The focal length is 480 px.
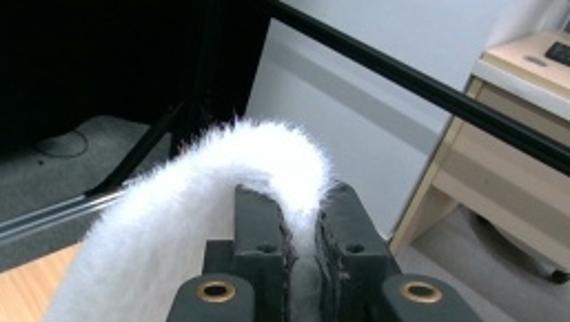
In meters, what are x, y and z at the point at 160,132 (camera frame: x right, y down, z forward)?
(-0.400, -0.092, 1.533)

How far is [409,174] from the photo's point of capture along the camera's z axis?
4.792ft

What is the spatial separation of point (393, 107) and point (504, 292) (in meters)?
0.734

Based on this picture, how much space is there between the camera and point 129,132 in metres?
1.884

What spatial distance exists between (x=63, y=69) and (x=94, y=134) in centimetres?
40.9

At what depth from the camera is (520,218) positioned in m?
1.314

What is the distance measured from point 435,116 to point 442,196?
408 mm

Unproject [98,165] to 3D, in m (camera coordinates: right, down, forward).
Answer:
(-0.661, 0.016, 1.667)

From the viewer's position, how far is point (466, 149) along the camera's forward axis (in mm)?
1356

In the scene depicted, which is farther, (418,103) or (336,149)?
(336,149)

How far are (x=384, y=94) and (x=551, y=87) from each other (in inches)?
16.81

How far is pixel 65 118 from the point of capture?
61.38 inches

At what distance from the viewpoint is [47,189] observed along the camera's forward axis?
1.506 m

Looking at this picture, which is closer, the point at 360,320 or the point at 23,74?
the point at 360,320

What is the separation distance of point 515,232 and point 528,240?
0.125 ft

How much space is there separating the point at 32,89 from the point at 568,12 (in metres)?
1.702

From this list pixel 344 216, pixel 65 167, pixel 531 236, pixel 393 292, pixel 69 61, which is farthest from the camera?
pixel 65 167

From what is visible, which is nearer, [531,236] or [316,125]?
[531,236]

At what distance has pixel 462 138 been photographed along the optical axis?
135.4cm

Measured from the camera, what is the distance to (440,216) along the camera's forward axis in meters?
1.804

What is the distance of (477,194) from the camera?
1.371 m

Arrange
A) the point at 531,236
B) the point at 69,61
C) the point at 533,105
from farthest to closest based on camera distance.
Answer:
the point at 69,61 → the point at 531,236 → the point at 533,105

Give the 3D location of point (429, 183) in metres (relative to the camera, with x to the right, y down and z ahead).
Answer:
(0.419, 0.067, 1.443)
